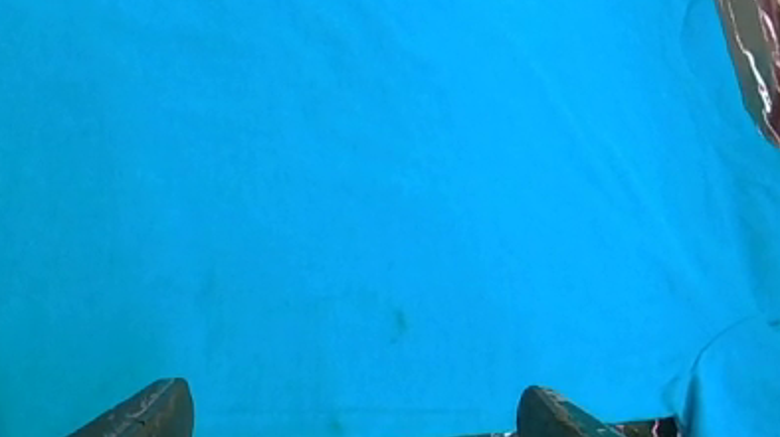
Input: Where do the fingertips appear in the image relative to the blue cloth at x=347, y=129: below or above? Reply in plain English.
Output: The fingertips appear below the blue cloth at x=347, y=129 in the image.
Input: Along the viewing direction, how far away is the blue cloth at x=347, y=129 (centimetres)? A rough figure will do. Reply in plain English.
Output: The blue cloth at x=347, y=129 is at a depth of 31 cm.
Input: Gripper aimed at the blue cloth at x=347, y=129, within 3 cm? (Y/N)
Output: N.
